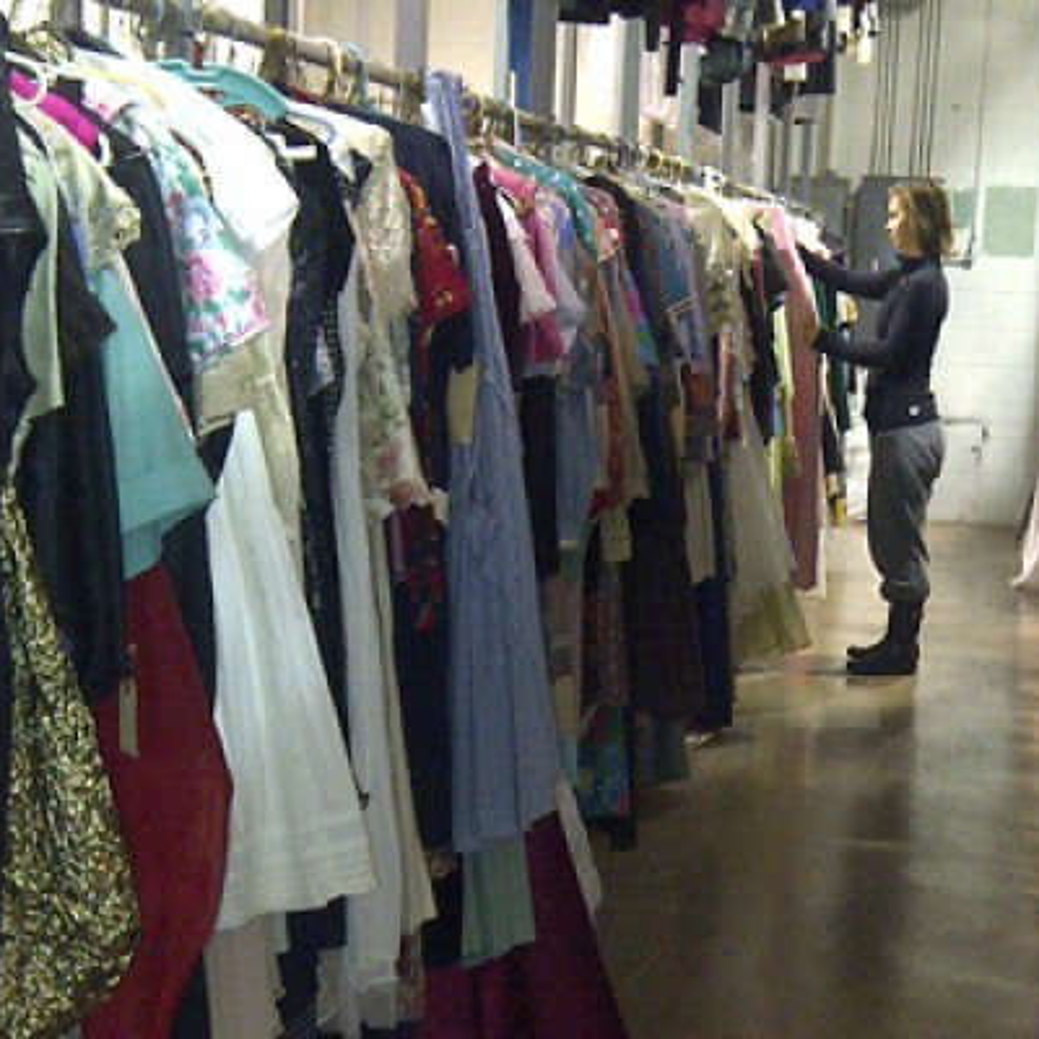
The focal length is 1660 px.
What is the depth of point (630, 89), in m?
4.879
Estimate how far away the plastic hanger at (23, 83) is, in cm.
163.6
